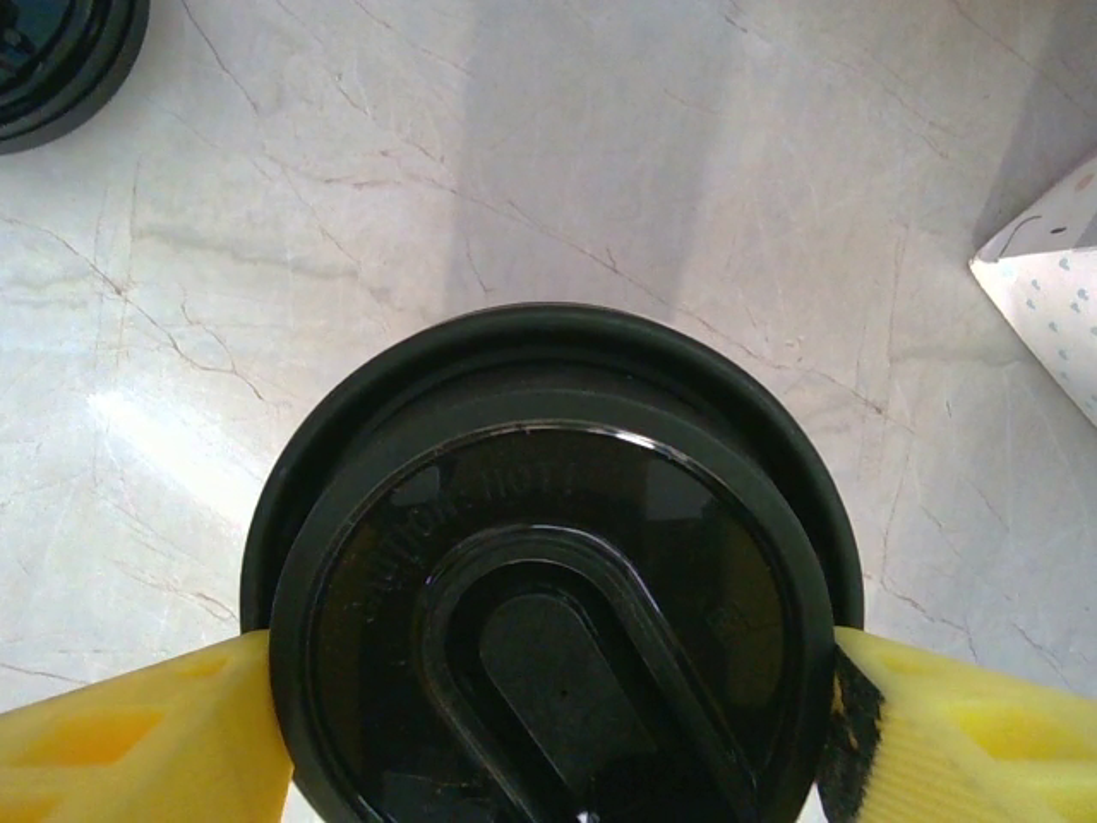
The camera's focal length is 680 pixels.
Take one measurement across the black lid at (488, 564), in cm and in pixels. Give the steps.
Real size ~ 8.5 cm
Endpoints: (245, 564), (856, 564)
Apparent size = 856 - 245 = 611 px
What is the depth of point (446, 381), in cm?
9.2
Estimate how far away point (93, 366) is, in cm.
20.0
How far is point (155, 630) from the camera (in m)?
0.210
